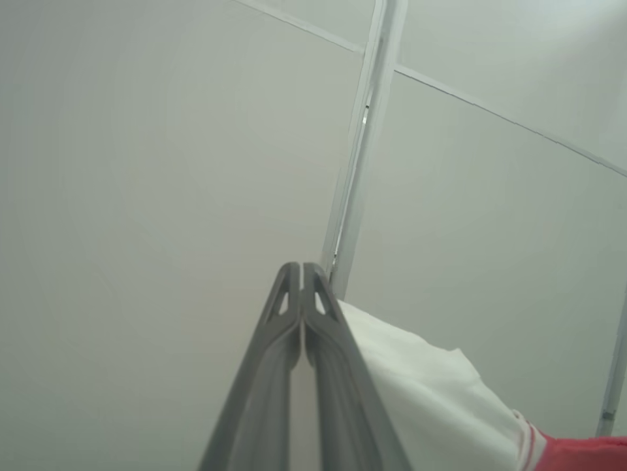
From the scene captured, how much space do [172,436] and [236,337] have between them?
0.196m

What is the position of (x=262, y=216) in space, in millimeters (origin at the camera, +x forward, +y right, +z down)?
(559, -88, -33)

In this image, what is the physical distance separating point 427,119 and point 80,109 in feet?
1.984

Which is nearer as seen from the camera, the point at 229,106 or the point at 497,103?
the point at 229,106

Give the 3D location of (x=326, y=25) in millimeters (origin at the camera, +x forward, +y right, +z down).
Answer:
(585, 23, -378)

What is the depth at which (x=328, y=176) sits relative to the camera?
590 millimetres

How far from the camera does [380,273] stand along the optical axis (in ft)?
2.025

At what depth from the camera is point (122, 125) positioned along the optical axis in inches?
19.57

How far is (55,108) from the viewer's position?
47.0 cm

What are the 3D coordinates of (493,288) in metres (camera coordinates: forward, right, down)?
(0.682, 0.385, 0.114)

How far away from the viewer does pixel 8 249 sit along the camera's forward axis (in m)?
0.452

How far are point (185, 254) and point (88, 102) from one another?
10.84 inches

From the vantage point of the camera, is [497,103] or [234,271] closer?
[234,271]

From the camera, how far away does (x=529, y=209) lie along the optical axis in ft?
2.317

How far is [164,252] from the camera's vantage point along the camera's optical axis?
515mm

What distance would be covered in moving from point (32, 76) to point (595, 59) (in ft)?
3.754

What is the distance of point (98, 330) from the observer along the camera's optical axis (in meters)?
0.488

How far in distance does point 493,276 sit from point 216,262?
1.865 feet

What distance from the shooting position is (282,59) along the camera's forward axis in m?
0.564

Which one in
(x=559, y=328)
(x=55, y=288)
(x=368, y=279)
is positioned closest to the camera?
(x=55, y=288)

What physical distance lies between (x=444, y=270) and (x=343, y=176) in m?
0.284

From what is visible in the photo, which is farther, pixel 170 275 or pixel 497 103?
pixel 497 103

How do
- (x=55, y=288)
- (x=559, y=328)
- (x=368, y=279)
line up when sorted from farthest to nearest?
(x=559, y=328) > (x=368, y=279) > (x=55, y=288)
